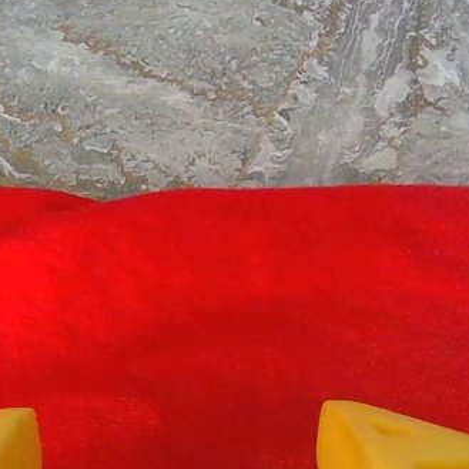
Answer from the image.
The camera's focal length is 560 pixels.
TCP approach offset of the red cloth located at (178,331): 4.8 cm
